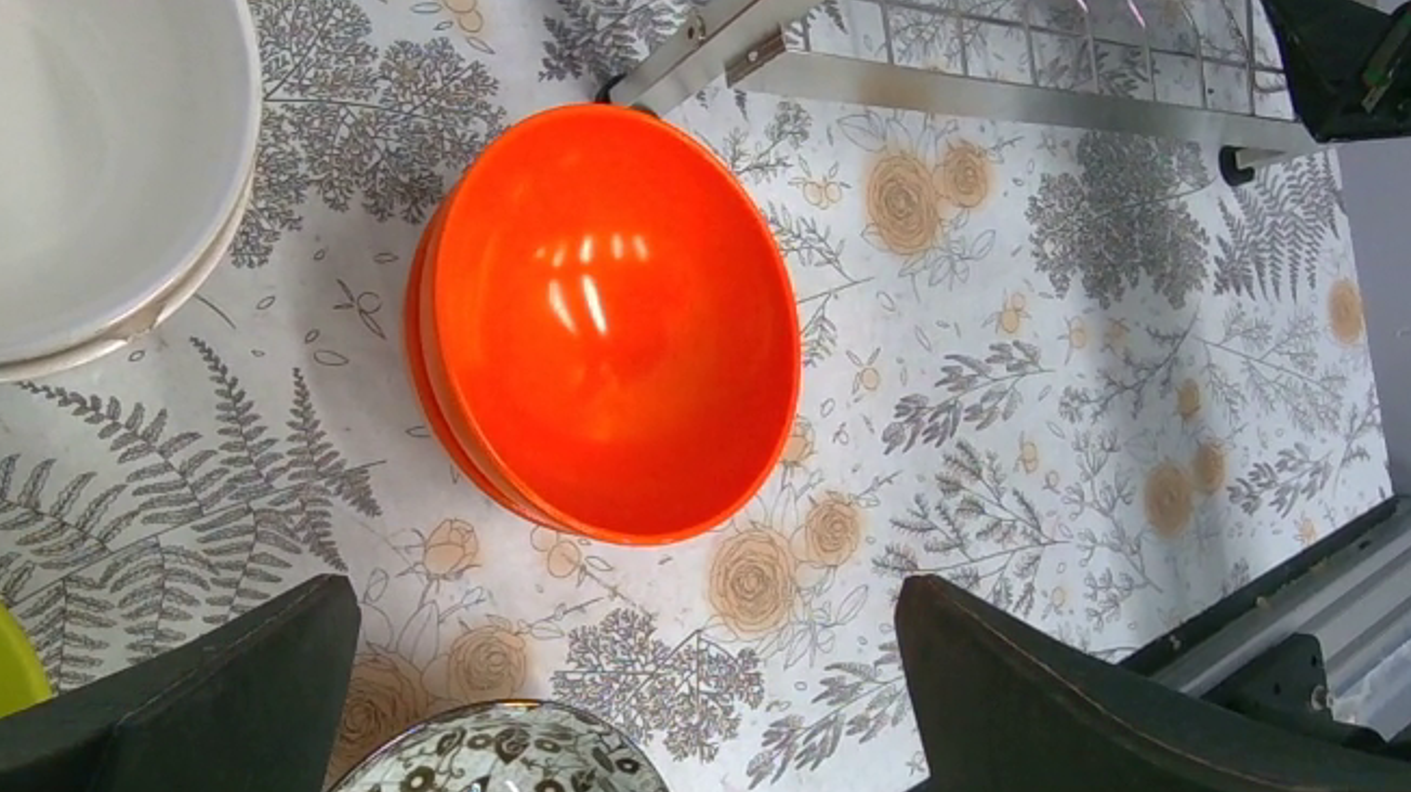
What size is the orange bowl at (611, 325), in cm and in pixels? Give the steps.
Actual size ≈ 11.0 cm
Edge pixels: (611, 107), (611, 539)
Apparent size = 539 − 107 = 432 px
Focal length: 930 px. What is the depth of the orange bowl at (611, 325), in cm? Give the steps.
Depth = focal length × actual size ÷ apparent size = 930 × 11.0 ÷ 432 = 23.7 cm
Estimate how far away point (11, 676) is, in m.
0.20
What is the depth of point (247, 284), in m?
0.27
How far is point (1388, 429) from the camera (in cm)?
63.3
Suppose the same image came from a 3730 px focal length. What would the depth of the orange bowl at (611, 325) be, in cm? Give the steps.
Depth = focal length × actual size ÷ apparent size = 3730 × 11.0 ÷ 432 = 95.0 cm
